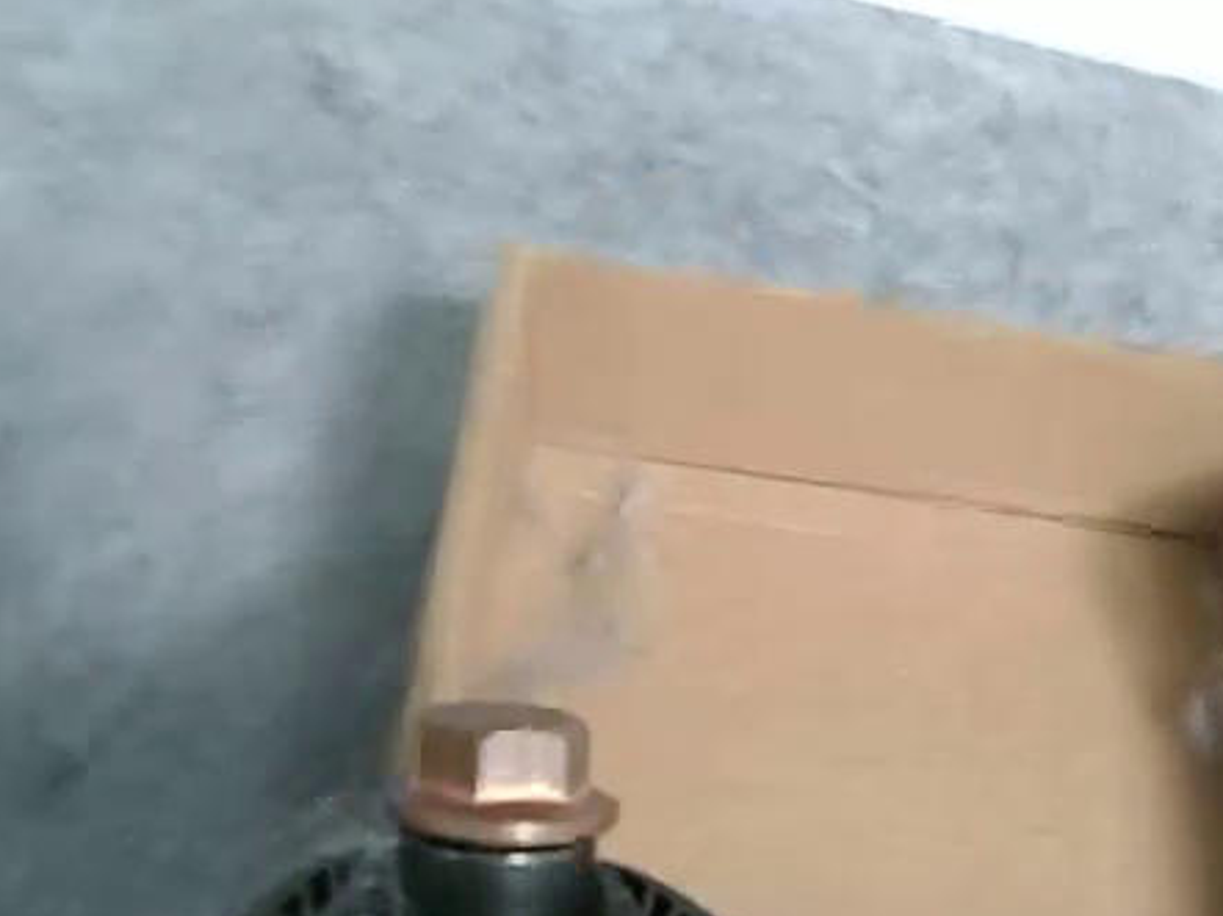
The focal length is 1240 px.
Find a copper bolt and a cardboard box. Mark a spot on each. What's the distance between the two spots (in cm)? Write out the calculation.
Copper bolt: at (504, 779), depth: about 11.2 cm
Cardboard box: at (978, 643), depth: about 25.3 cm
Gap in the image plane: about 9.0 cm
Depth gap = 25.3 - 11.2 = 14.1 cm
Total distance = sqrt(gap in the image plane^2 + depth gap^2) = sqrt(9.0^2 + 14.1^2) = 16.7 cm
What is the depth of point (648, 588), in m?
0.25
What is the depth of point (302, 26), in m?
0.32
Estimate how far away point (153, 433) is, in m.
0.26
